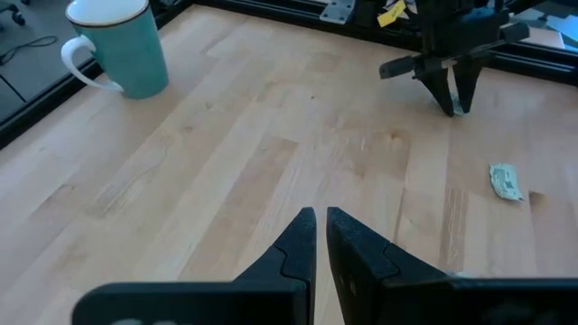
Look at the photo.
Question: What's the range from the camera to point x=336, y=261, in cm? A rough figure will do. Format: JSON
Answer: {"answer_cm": 9}

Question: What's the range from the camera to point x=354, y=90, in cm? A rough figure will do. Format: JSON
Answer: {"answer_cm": 44}

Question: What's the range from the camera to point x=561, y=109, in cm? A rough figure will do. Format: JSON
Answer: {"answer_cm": 43}

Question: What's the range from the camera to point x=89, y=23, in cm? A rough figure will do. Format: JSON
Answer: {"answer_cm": 33}

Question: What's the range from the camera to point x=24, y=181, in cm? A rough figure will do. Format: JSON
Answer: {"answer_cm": 34}

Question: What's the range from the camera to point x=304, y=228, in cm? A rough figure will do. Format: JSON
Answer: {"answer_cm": 8}

